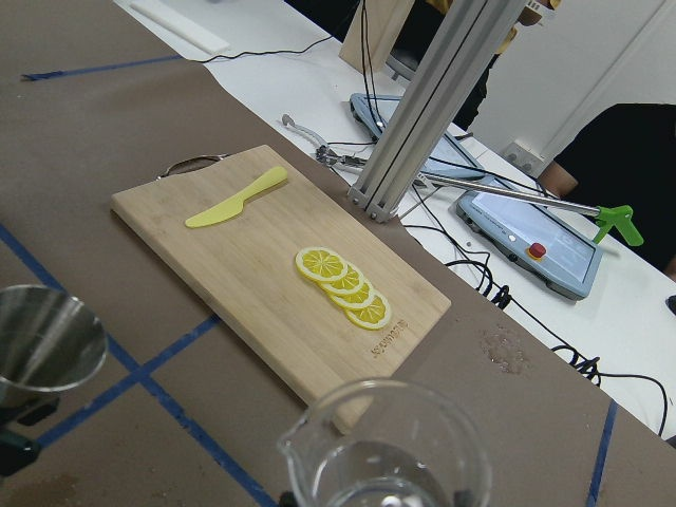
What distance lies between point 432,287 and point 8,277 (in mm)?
439

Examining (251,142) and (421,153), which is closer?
(421,153)

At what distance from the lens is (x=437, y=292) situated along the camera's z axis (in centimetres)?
60.0

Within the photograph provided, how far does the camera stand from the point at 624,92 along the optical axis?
6.870ft

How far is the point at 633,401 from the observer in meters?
0.79

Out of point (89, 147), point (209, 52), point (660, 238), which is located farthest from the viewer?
point (660, 238)

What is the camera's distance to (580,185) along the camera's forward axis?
134.1 cm

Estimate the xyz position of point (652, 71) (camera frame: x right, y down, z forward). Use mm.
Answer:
(1295, -748, 2012)

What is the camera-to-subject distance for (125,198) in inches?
19.93

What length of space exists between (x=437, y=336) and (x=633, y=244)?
77.7 cm

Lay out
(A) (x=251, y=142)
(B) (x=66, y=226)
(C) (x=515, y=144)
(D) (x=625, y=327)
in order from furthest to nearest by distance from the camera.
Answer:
(C) (x=515, y=144) > (D) (x=625, y=327) > (A) (x=251, y=142) > (B) (x=66, y=226)

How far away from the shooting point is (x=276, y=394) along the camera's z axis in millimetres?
442

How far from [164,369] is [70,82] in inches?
16.89

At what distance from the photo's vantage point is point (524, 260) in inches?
36.03

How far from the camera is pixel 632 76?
205.3cm

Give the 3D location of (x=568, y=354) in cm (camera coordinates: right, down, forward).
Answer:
(33.8, 15.1, 71.8)

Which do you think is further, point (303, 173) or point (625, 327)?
point (625, 327)

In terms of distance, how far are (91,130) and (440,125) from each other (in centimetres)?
41.4

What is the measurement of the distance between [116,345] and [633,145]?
1315 mm

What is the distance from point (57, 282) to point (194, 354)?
137mm

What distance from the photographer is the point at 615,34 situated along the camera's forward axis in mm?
2016

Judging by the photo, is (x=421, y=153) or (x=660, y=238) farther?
(x=660, y=238)

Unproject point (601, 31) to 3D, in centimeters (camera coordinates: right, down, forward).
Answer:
(109.7, -92.4, 203.6)
